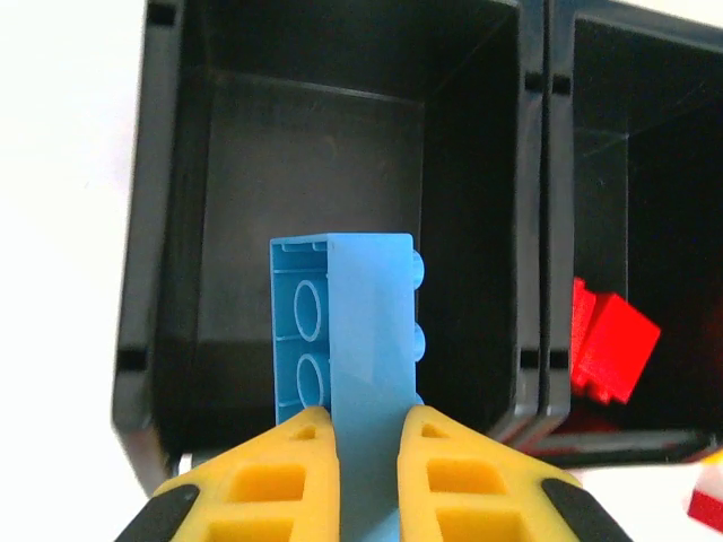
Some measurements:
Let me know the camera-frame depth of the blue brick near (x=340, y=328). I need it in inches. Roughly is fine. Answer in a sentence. The blue brick near (x=340, y=328) appears at a camera distance of 3 in.
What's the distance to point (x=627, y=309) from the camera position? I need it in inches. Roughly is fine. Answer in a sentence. The camera sees point (x=627, y=309) at a depth of 8 in.
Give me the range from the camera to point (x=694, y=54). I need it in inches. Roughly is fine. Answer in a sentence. The distance from the camera to point (x=694, y=54) is 7 in.
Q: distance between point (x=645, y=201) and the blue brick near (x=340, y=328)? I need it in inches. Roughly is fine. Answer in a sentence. The 3D distance between point (x=645, y=201) and the blue brick near (x=340, y=328) comes to 9 in.
